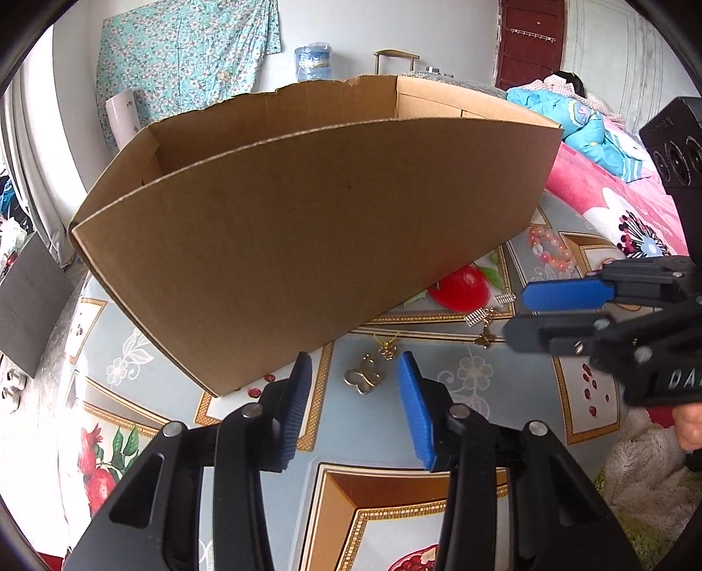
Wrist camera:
| nearer of point [398, 417] and point [573, 272] | Point [398, 417] |
| depth reading for point [385, 103] | 27.8 cm |
| point [385, 103] → point [158, 384] length | 37.1 cm |
| point [259, 228] camera range | 7.5 cm |
| depth to point [158, 384] | 12.9 cm |
| camera-nearest of point [125, 305] and point [420, 480] | Point [125, 305] |
| direct distance point [573, 272]–point [259, 228] | 25.9 cm |
| Euclidean point [420, 480]–point [398, 417] | 3.5 cm |
